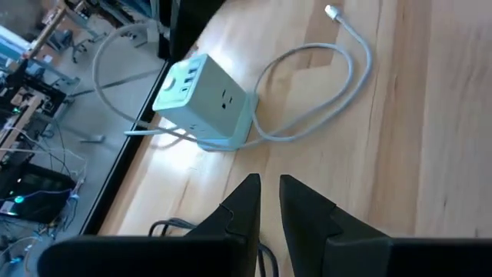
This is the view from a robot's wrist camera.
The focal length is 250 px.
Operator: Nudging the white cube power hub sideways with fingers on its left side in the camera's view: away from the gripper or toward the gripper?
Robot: toward the gripper
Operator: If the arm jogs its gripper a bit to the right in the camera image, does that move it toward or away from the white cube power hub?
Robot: away from
